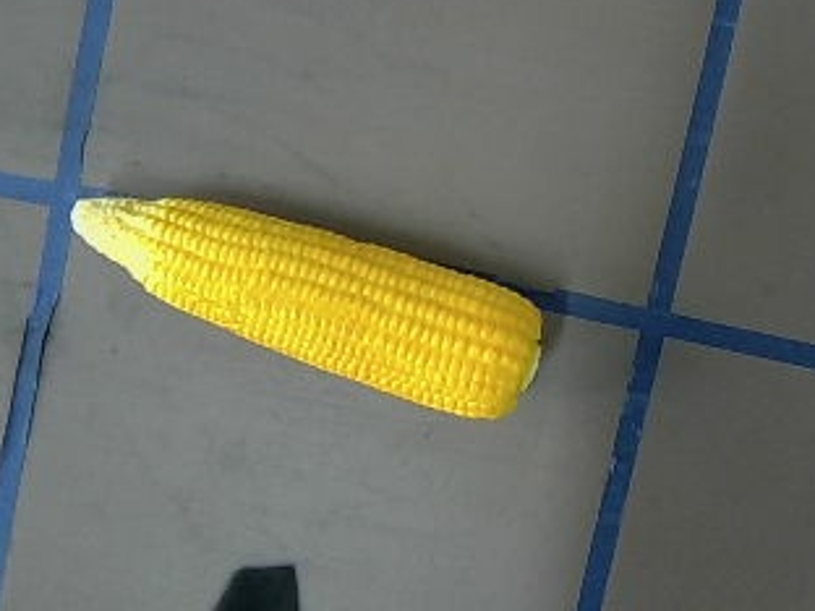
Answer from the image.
Input: 70 mm of clearance, enough for the corn at <434, 335>?
(a) No (b) Yes
Output: (b)
Input: How far is the corn at <434, 335> from where the picture was taken?
(a) 649 mm (b) 438 mm
Output: (b)
Input: Give an estimate of the overall length of the corn at <434, 335>.
(a) 354 mm (b) 50 mm (c) 96 mm (d) 184 mm
Output: (d)
